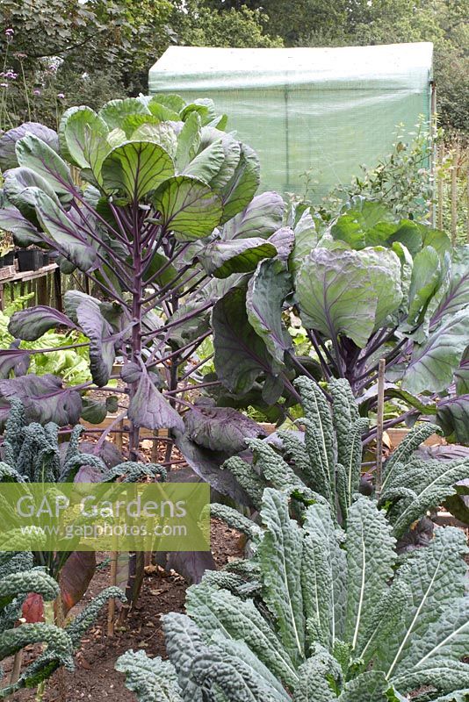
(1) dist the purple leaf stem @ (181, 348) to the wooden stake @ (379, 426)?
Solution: 0.65 m.
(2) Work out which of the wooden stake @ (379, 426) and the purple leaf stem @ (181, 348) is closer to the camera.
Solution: The wooden stake.
